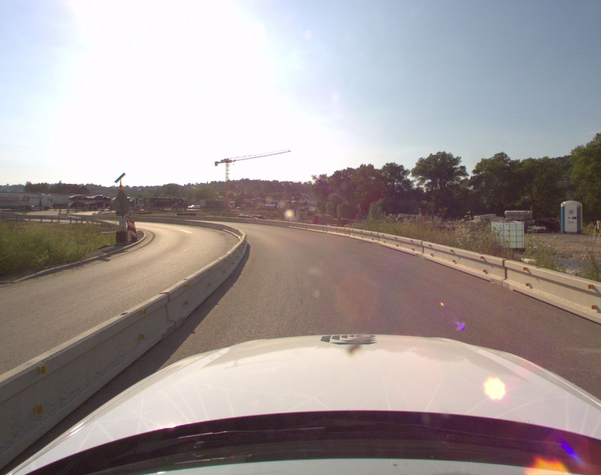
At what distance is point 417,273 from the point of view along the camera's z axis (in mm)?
7592

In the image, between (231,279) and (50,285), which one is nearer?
(231,279)

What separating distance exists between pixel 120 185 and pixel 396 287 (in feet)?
56.1

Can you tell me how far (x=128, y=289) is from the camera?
785 cm

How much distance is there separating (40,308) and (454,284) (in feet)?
24.6

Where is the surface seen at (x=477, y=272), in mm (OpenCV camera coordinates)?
(3841, 751, 6827)

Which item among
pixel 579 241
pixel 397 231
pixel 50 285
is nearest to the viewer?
pixel 50 285

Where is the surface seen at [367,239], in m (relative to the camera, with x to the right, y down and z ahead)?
(3.18, 0.08, 15.20)

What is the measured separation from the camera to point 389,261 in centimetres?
952

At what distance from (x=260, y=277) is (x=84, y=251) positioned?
25.0ft

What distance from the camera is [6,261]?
1036 cm

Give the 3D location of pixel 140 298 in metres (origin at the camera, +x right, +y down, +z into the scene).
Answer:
(-2.90, 1.09, 6.78)

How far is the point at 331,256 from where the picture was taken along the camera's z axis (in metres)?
11.2

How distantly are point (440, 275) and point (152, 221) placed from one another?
143 feet

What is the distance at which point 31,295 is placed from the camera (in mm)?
7878

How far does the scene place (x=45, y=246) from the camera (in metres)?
11.8

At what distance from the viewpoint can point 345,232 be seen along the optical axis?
18713mm

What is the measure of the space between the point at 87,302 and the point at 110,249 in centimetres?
1072

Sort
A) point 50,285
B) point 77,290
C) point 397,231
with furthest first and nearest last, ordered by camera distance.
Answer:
point 397,231, point 50,285, point 77,290

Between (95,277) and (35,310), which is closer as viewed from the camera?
(35,310)

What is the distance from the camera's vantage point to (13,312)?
6.43 metres

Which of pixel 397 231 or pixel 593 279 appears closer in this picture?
pixel 593 279

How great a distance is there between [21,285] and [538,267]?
1111 cm
